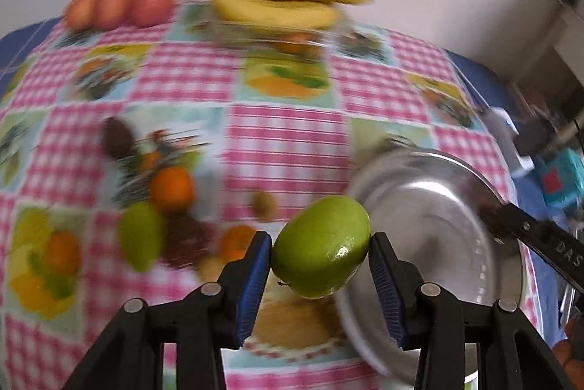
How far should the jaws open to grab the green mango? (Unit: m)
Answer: 0.048 m
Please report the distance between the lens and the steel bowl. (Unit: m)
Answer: 0.266 m
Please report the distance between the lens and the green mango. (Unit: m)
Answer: 0.101 m
